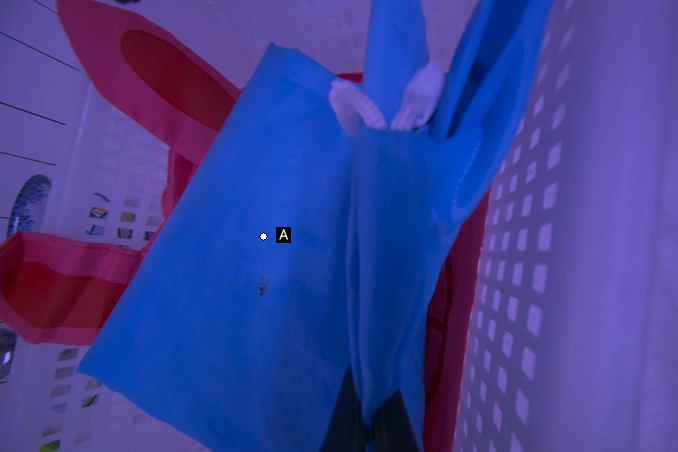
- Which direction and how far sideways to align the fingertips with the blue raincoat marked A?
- To line the gripper up with the blue raincoat marked A, it needs to move 4.8 cm left.
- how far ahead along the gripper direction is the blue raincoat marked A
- In the pointing direction, the distance still to close between the jaws and the blue raincoat marked A is 4.8 cm.
